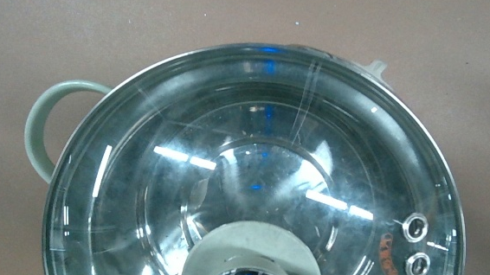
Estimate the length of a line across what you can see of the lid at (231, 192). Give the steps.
True size ~ 22.2 cm
Endpoints: (50, 186), (458, 200)
Size in the image = sqrt((458 - 50)**2 + (200 - 186)**2) = 408 px
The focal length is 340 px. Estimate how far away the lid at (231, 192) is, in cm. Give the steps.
Distance from the camera = focal length * true size / size in the image = 340 * 22.2 / 408 = 18.5 cm
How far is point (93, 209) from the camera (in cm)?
19.8
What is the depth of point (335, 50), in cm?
29.6
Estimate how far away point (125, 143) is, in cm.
19.0
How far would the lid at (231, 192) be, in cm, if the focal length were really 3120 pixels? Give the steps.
Distance from the camera = focal length * true size / size in the image = 3120 * 22.2 / 408 = 169.8 cm
